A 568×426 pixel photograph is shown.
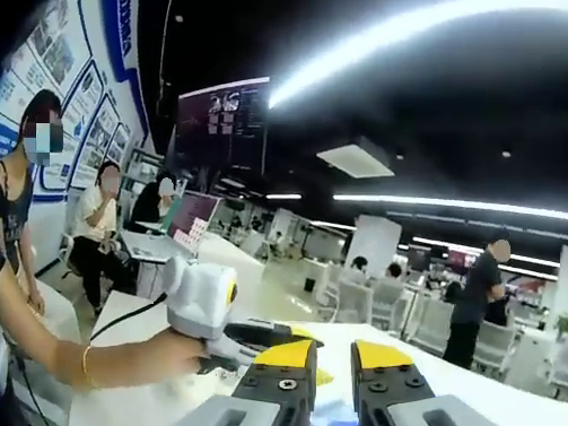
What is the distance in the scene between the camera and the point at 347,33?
169.5cm

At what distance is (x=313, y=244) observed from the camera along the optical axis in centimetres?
514.0

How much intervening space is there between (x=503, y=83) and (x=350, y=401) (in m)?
2.71

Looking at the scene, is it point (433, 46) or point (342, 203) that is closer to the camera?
point (433, 46)

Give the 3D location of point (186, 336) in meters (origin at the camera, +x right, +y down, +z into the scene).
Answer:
(-0.110, 0.126, 0.217)

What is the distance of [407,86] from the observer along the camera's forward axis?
6.850 ft

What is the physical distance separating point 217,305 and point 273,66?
2846mm

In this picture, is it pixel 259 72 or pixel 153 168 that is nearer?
pixel 259 72

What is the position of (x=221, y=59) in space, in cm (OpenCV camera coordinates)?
(-88.0, -193.8, 252.2)

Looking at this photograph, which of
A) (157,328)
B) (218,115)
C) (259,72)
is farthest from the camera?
(259,72)

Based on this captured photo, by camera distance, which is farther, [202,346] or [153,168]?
[153,168]

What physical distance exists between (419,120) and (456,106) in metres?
0.57

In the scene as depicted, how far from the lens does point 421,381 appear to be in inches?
2.20

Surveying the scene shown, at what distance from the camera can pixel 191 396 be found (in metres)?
0.32

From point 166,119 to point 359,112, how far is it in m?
4.01

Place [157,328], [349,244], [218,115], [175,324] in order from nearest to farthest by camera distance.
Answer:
[175,324] < [157,328] < [218,115] < [349,244]

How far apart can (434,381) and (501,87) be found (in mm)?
2572

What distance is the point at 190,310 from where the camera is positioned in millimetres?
209

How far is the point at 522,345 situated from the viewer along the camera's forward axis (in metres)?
1.30

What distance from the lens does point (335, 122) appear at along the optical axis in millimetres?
3241

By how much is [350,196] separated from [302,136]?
183.7cm

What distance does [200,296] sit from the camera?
0.21 metres

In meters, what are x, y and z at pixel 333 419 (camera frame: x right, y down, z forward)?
(0.072, 0.389, 0.320)
